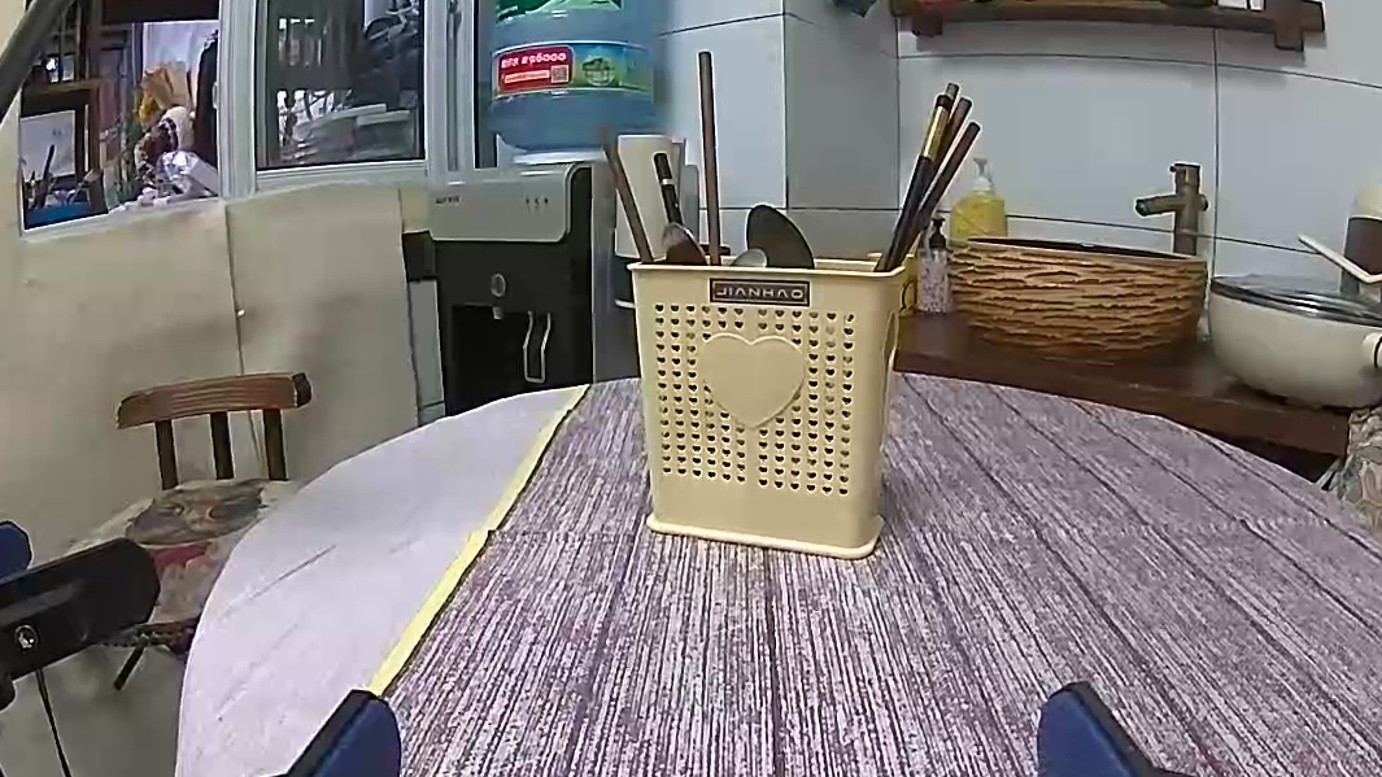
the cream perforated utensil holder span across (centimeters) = 13.1
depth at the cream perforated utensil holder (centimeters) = 41.2
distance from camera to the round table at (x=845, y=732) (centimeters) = 28.1
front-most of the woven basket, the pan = pan
